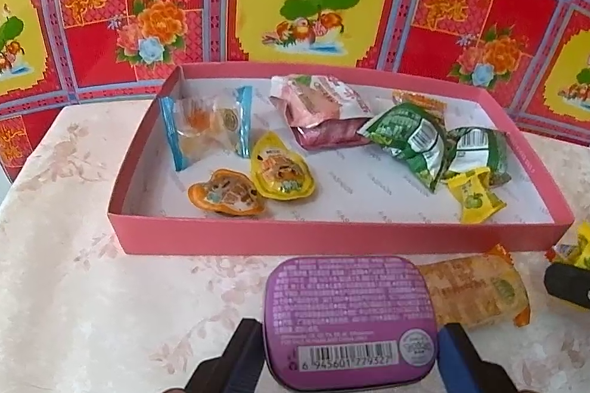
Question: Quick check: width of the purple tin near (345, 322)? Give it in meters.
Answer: about 0.057 meters

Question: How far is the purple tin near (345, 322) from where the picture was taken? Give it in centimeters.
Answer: about 11.4 centimeters

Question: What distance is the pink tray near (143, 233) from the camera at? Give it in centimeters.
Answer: about 16.3 centimeters

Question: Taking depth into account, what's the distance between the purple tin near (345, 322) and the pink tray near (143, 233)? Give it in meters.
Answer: about 0.117 meters

